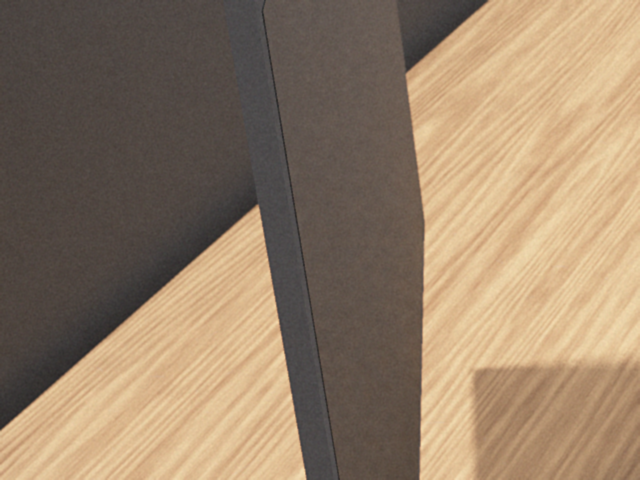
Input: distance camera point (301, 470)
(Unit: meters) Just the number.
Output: 1.068
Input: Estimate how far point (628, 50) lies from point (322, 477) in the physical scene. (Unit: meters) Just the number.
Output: 1.102
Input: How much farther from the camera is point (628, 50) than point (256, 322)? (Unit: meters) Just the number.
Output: 0.340
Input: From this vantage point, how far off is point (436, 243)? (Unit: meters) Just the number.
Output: 1.303
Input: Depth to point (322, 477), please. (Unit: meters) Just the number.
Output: 0.531
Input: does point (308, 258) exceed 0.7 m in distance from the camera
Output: No.
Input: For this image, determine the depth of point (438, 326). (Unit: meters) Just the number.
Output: 1.196
